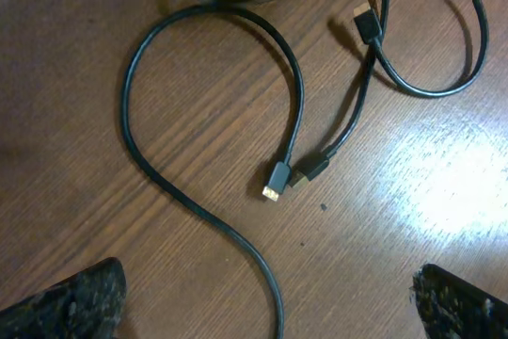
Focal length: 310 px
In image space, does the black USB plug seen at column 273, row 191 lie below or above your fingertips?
In the image, the black USB plug seen at column 273, row 191 is above the fingertips.
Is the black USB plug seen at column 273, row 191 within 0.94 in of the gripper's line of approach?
no
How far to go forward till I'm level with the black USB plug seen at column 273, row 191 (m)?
Still 0.112 m.
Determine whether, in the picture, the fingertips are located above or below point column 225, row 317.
The fingertips appear above point column 225, row 317 in the picture.
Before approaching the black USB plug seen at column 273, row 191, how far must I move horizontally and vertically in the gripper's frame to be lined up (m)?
It's 0.002 m to the left and 0.034 m down in the gripper's frame.
